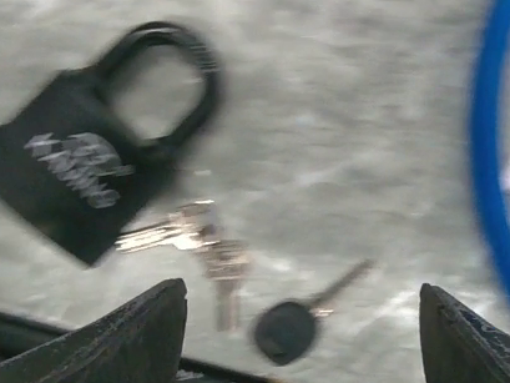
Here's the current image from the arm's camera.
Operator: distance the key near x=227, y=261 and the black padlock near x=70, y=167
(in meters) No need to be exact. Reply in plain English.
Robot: In the real scene, the key near x=227, y=261 and the black padlock near x=70, y=167 are separated by 0.07 meters, point to point.
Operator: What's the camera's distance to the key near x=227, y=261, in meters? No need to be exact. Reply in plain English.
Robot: The distance between the lens and the key near x=227, y=261 is 0.23 meters.
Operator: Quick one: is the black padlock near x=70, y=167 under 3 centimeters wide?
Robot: no
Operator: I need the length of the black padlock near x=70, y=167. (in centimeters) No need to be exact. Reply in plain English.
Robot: In the real world, the longest dimension of the black padlock near x=70, y=167 is about 9 centimeters.
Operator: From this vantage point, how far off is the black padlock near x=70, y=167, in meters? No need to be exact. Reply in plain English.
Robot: The estimated depth of the black padlock near x=70, y=167 from the camera is 0.18 meters.
